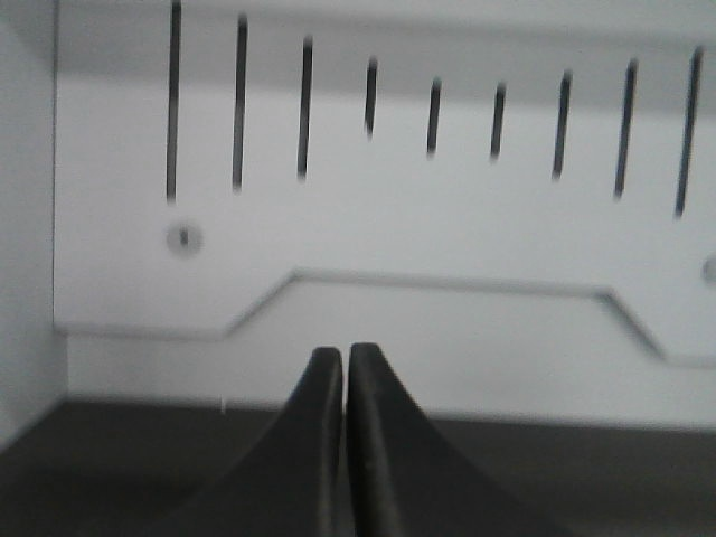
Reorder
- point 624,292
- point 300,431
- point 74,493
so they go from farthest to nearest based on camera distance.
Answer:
1. point 624,292
2. point 74,493
3. point 300,431

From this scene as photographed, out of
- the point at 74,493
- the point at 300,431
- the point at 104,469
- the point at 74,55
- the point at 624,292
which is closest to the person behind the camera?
the point at 300,431

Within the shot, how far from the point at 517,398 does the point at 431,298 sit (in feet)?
0.756

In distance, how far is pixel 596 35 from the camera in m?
0.854

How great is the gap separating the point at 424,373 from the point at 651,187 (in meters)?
0.468

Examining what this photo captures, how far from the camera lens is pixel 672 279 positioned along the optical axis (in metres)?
0.895

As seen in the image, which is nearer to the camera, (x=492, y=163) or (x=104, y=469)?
(x=104, y=469)

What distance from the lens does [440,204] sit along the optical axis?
2.873 ft

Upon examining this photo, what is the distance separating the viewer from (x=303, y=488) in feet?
0.305

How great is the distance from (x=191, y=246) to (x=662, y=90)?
773 millimetres

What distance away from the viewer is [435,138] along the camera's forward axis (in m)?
0.866

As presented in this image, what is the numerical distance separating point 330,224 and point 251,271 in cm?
14.6

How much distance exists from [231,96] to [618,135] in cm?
60.4

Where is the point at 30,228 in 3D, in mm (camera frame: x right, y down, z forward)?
(-440, -24, 783)

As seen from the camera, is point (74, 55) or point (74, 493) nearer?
point (74, 493)

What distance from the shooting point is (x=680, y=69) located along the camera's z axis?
0.862 metres

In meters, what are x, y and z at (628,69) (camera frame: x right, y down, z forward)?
(0.443, -0.274, 0.869)

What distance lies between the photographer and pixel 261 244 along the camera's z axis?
0.872 metres

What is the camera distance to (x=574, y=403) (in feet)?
3.089

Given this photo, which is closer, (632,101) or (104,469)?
(104,469)

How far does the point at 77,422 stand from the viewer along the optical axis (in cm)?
83.8

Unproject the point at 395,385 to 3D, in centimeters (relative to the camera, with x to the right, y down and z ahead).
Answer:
(1.2, 3.3, 13.1)

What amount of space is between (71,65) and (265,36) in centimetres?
29.2
